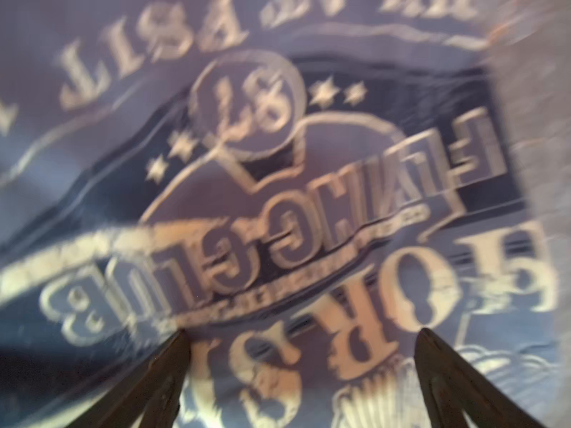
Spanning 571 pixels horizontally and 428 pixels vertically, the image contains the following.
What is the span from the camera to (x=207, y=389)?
95 millimetres

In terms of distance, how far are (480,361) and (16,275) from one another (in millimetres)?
187

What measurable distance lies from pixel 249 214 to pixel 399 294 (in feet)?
0.23

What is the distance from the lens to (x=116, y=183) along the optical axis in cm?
9.1

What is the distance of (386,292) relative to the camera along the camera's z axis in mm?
99

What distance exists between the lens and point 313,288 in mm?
95

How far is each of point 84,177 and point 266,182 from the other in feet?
0.21

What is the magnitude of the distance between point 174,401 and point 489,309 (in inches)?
5.19

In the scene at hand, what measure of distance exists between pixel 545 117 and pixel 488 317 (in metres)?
0.09

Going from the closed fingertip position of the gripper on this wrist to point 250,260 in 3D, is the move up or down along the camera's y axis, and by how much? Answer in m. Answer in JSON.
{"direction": "up", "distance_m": 0.032}

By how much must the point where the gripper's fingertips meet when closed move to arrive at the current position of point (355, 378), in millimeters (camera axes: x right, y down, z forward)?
(24, 15, 3)

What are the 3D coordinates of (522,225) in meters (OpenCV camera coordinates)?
(0.109, 0.005, 0.104)

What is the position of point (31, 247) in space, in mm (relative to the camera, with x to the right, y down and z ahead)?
(-91, 11, 92)

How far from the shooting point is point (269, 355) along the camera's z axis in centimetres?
9.5

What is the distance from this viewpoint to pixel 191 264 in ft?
0.30

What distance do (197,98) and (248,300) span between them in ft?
0.24

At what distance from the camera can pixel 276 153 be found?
0.308 ft

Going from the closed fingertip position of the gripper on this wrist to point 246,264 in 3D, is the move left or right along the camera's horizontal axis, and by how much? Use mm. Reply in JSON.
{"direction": "left", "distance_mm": 19}

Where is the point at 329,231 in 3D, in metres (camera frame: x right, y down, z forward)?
(0.018, 0.007, 0.096)

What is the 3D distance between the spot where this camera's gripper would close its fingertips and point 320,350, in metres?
0.01

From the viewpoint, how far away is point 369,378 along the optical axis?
9.9cm

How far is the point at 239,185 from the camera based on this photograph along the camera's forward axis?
93 mm
